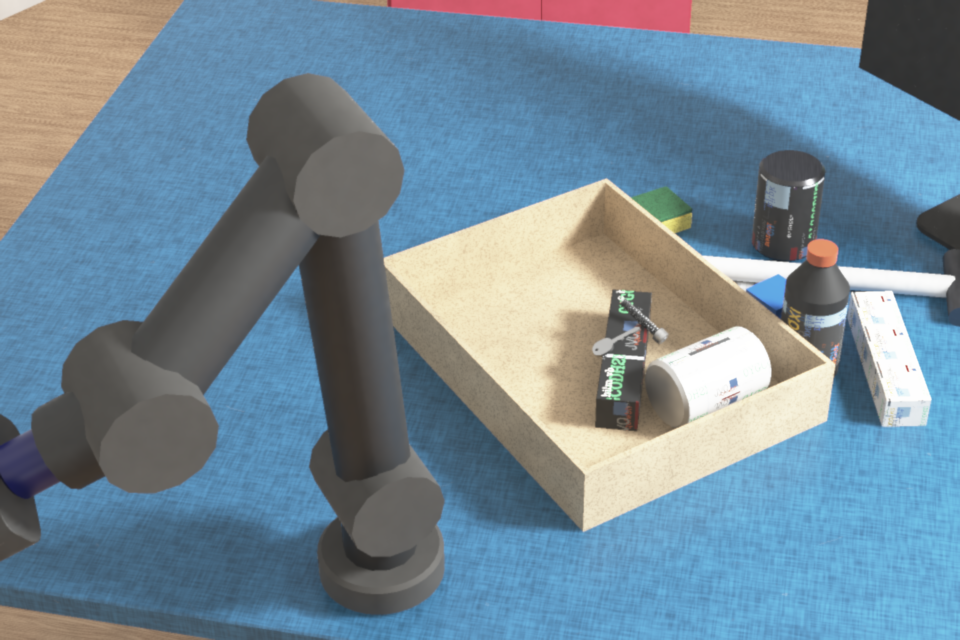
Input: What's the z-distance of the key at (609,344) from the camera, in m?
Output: 1.73 meters, roughly.
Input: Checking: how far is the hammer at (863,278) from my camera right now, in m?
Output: Depth: 1.86 meters.
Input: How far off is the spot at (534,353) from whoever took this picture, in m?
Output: Depth: 1.79 meters.
